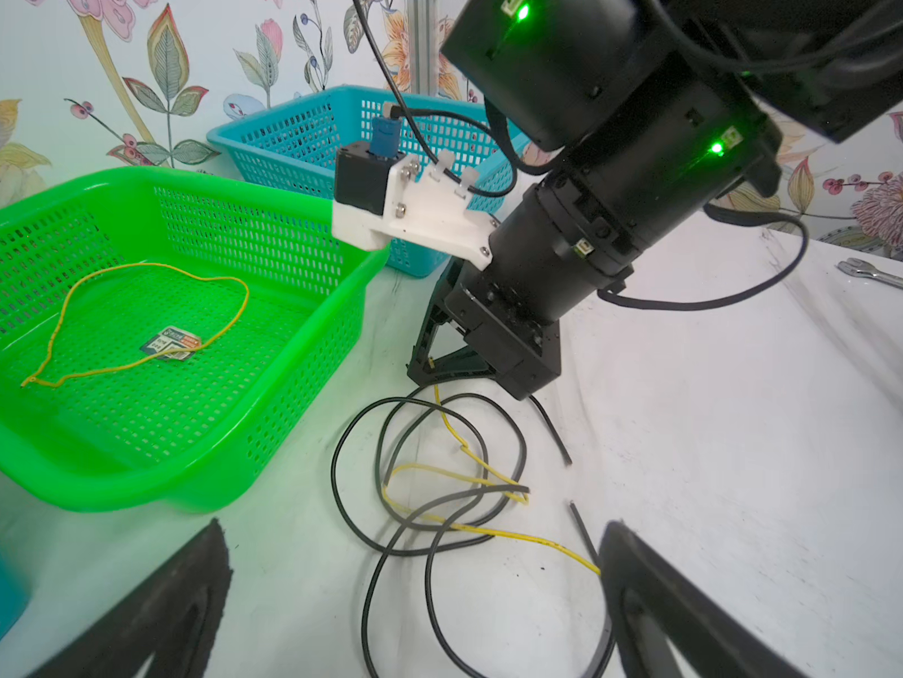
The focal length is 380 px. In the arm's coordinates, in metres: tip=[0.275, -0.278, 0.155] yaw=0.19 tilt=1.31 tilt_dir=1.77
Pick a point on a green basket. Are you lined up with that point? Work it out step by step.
Green basket: at (173, 429)
Spot straight below the gripper: (425, 666)
Error right in the image ≈ -0.189 m
Error up in the image ≈ 0.131 m
Image right, in the arm's axes = (cos(yaw), sin(yaw)) = (cos(0.19), sin(0.19)) = (0.982, 0.189)
Image up, in the arm's axes = (-sin(yaw), cos(yaw)) = (-0.189, 0.982)
Move = error right × image right + error up × image up = -0.189 × (0.982, 0.189) + 0.131 × (-0.189, 0.982) = (-0.210, 0.093) m
New position = tip + move = (0.275, -0.278) + (-0.210, 0.093) = (0.065, -0.185) m
Length of the move = √((-0.210)² + 0.093²) = 0.230 m
Lined up (within 0.02 m)? 0.230 ≥ 0.02, so no
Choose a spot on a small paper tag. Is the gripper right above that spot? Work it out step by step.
Small paper tag: at (173, 337)
Spot straight below the gripper: (425, 666)
Error right in the image ≈ -0.231 m
Error up in the image ≈ 0.224 m
Image right, in the arm's axes = (cos(yaw), sin(yaw)) = (cos(0.19), sin(0.19)) = (0.982, 0.189)
Image up, in the arm's axes = (-sin(yaw), cos(yaw)) = (-0.189, 0.982)
Move = error right × image right + error up × image up = -0.231 × (0.982, 0.189) + 0.224 × (-0.189, 0.982) = (-0.269, 0.176) m
New position = tip + move = (0.275, -0.278) + (-0.269, 0.176) = (0.006, -0.102) m
Length of the move = √((-0.269)² + 0.176²) = 0.321 m
Lined up (within 0.02 m)? 0.321 ≥ 0.02, so no
